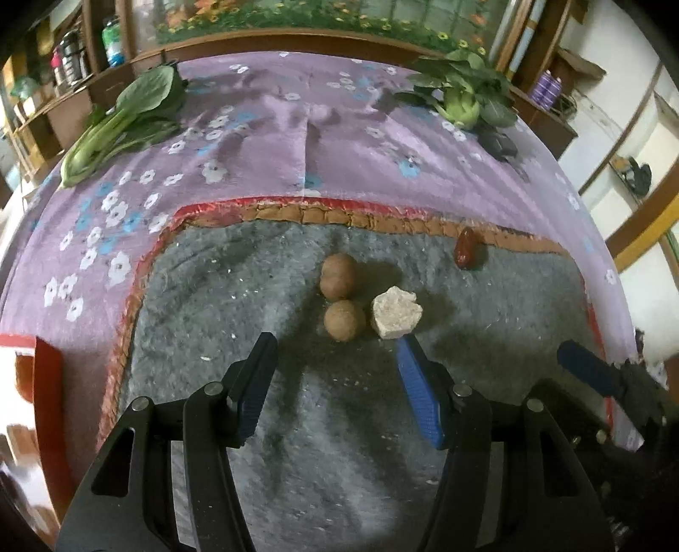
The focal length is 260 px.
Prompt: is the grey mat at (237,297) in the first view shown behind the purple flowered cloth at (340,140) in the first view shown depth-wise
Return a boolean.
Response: false

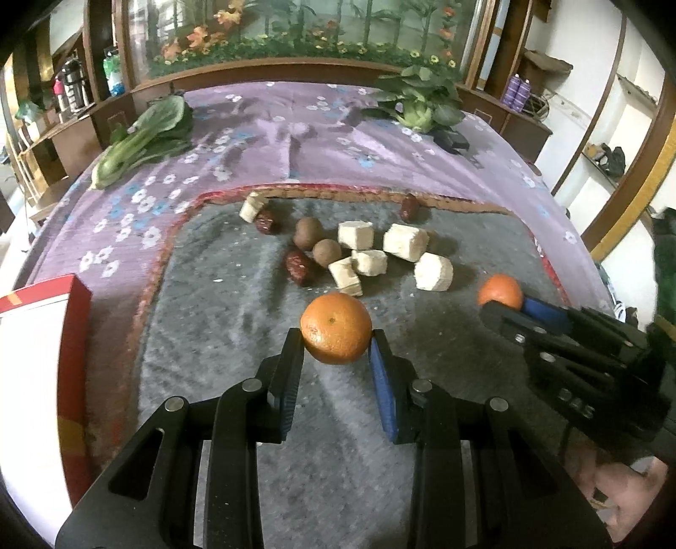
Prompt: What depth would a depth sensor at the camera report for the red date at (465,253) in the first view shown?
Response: 6.5in

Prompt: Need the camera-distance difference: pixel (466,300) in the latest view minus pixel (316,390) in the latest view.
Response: 2.1in

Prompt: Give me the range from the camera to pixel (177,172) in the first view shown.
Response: 7.5in

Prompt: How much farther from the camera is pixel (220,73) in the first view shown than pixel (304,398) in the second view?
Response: 7.2in

